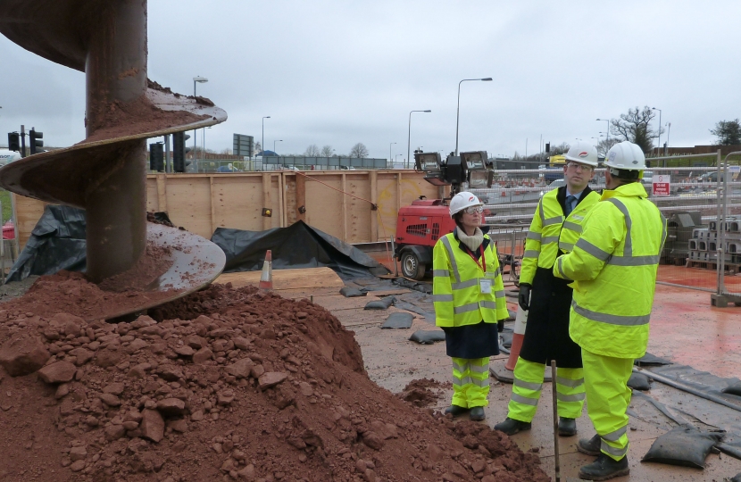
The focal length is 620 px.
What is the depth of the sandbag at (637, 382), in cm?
565.6
